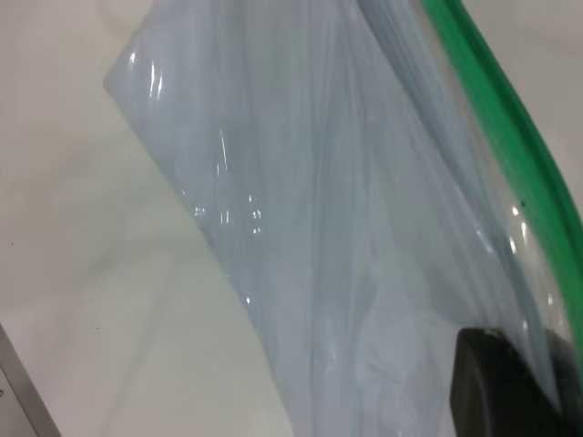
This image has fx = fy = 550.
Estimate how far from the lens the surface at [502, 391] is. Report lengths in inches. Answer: 3.9
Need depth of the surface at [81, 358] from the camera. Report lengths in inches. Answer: 14.0
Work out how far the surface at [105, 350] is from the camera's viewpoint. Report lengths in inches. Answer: 13.9
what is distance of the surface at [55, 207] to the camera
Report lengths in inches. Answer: 14.6
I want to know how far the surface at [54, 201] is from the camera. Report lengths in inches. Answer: 14.7
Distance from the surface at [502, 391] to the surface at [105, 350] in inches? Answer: 11.8
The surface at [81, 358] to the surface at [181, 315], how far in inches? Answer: 2.9
